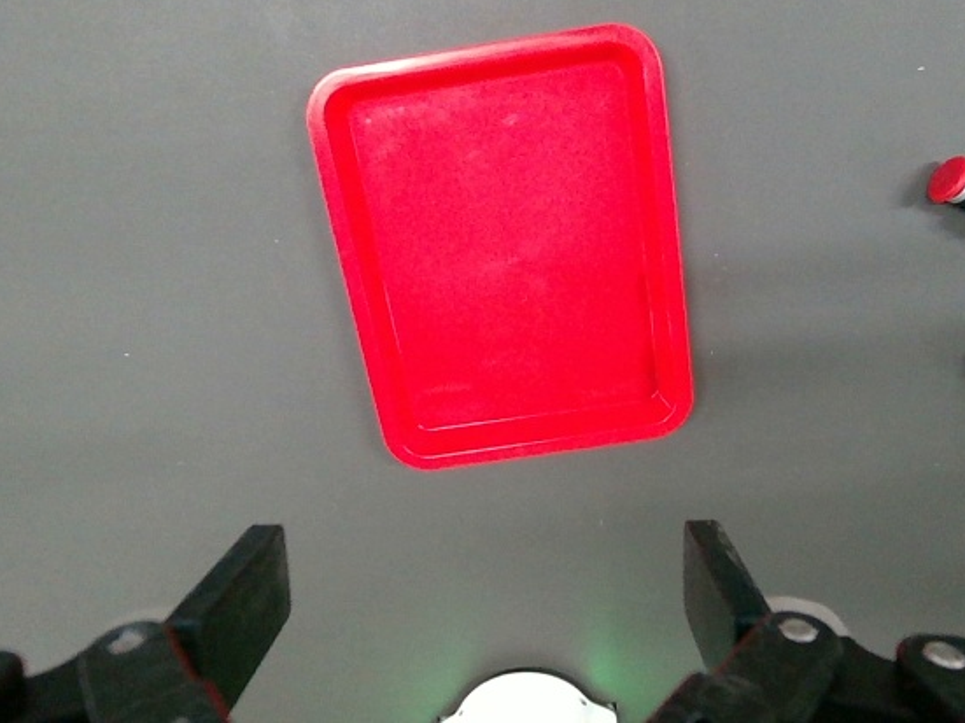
Q: In gripper-forward terms, how far away is the red tray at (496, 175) from the tips? Answer in millimetres. Format: JSON
A: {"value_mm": 390}
Q: How far should the fingers shift up or down, in the wrist frame, to be in line with the red tray? Answer in millimetres. Format: JSON Count down as positive.
A: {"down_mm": -136}
